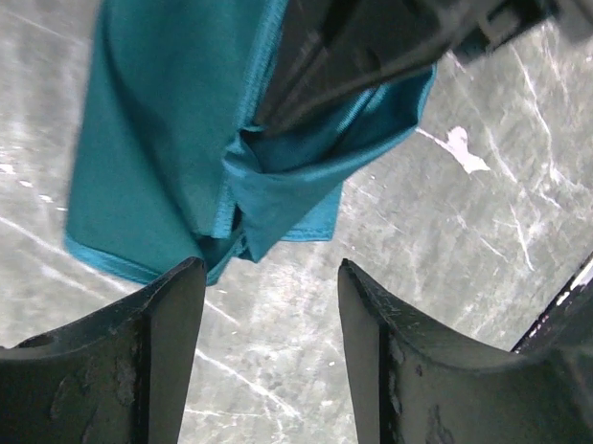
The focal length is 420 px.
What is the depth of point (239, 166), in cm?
17.2
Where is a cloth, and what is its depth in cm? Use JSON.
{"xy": [188, 189], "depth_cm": 19.4}
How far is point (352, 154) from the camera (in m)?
0.18
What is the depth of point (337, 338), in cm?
25.7
